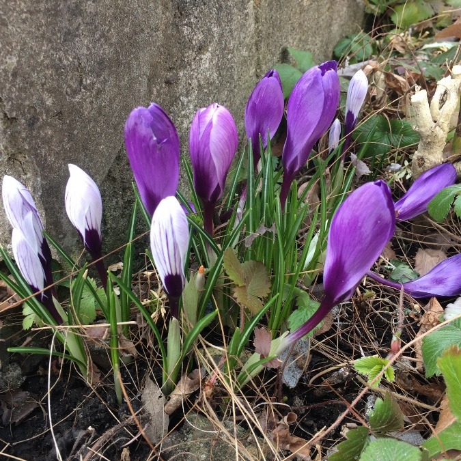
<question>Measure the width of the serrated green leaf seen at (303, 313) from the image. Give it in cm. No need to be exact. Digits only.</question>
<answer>2</answer>
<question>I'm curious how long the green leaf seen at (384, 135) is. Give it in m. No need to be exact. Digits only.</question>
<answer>0.05</answer>
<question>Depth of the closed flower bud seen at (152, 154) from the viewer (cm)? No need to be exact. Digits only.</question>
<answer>31</answer>
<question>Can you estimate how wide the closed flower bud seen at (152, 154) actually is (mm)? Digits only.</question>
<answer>22</answer>
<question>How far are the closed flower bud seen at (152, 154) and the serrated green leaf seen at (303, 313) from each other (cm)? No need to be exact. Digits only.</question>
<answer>11</answer>
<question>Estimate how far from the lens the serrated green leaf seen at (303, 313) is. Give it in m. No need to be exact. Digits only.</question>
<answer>0.36</answer>
